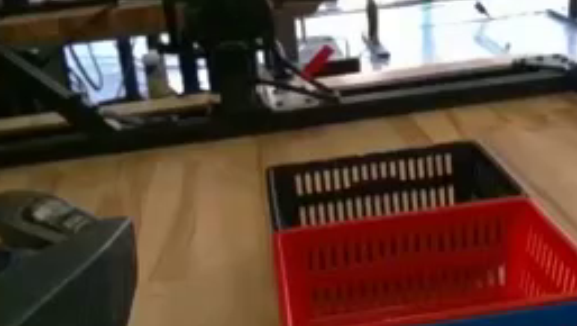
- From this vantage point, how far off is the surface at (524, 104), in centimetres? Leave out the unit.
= 74.9
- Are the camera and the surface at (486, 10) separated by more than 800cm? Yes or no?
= No.
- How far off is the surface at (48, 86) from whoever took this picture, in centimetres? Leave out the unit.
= 71.5
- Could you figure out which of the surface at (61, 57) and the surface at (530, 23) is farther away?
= surface at (530, 23)
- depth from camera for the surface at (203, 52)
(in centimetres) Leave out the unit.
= 73.5
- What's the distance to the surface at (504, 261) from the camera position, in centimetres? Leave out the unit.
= 43.6
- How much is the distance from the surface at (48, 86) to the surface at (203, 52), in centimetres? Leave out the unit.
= 15.2
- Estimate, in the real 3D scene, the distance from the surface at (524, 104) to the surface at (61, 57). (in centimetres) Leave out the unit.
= 122.7
